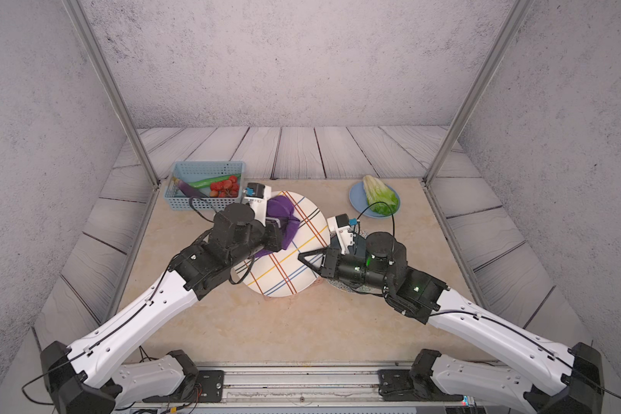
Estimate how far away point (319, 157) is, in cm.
118.3
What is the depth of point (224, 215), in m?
0.500
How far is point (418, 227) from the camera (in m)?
1.083
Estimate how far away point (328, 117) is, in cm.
104.9
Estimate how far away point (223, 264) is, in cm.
52.1
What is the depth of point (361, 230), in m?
1.053
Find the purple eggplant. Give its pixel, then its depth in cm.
(189, 191), 117.2 cm
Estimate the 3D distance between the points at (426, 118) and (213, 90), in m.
0.768
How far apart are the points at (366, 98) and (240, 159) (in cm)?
53.1
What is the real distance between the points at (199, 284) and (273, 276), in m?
0.252
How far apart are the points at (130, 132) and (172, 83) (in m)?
0.256
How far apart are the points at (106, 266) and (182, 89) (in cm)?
62.9
